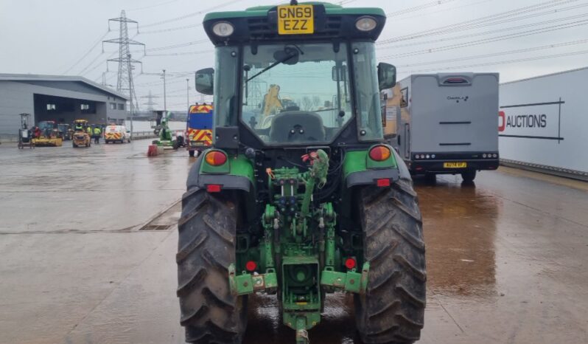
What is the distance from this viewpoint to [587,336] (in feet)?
16.5

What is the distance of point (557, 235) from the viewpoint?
367 inches

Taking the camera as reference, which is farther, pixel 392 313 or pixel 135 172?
pixel 135 172

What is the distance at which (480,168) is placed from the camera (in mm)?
15891

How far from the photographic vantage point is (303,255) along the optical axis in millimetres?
4453

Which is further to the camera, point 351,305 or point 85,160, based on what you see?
point 85,160

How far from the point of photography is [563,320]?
212 inches

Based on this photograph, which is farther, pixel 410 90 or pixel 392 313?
pixel 410 90

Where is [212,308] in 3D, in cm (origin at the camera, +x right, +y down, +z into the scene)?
(-58, 97, 413)

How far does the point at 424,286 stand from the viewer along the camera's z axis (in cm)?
419

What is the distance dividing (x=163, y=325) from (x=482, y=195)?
1063cm

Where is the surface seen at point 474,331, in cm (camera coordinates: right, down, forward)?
(160, 140, 514)

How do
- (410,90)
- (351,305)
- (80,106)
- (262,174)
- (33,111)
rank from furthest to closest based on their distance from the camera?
(80,106) > (33,111) > (410,90) > (351,305) > (262,174)

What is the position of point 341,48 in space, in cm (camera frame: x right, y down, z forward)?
(40, -104, 490)

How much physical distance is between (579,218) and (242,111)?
8.22 m

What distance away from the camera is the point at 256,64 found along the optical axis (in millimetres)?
4953

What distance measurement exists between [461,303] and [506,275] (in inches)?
52.1

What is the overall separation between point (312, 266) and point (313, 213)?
1.38 ft

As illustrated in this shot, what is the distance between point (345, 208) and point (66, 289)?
12.3 ft

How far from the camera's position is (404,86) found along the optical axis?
17219 mm

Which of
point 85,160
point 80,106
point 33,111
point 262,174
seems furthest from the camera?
point 80,106

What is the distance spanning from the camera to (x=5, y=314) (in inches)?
231

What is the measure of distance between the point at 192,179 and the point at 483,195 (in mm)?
11142
